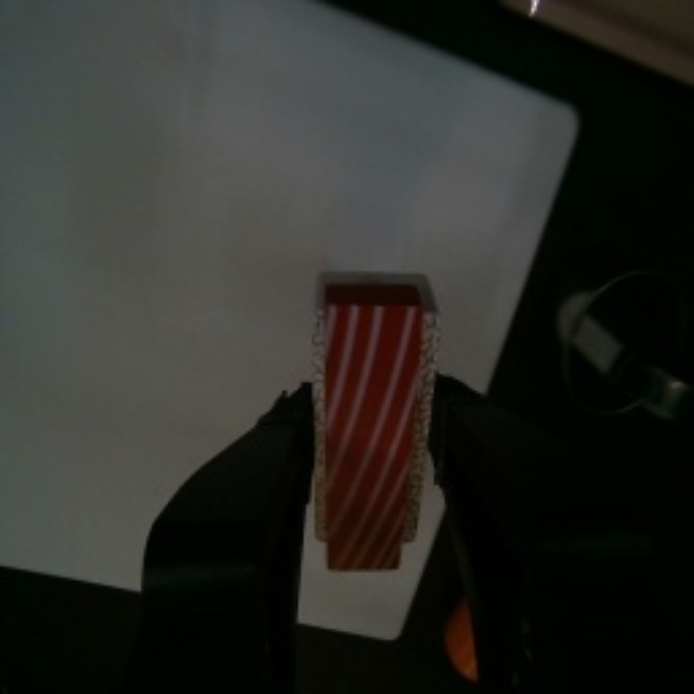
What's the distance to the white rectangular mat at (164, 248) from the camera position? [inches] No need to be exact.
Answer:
It's roughly 8 in from the lens.
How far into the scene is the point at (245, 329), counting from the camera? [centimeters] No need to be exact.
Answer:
Roughly 22 cm from the viewpoint.
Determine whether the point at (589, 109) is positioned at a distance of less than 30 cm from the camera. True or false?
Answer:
true
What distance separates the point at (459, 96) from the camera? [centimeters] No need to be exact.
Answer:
About 19 cm.
